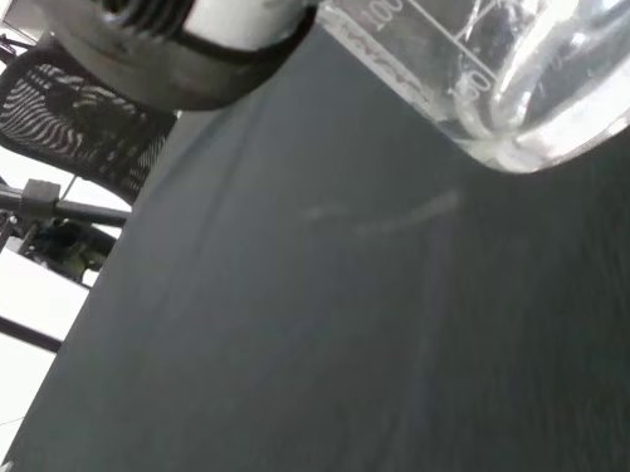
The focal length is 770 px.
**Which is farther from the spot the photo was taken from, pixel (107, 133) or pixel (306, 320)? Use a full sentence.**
Of pixel (107, 133) and pixel (306, 320), the one farther from the camera is pixel (107, 133).

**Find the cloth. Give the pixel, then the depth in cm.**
(343, 343), 23.5 centimetres

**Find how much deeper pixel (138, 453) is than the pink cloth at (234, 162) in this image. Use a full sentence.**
I don't see a pink cloth.

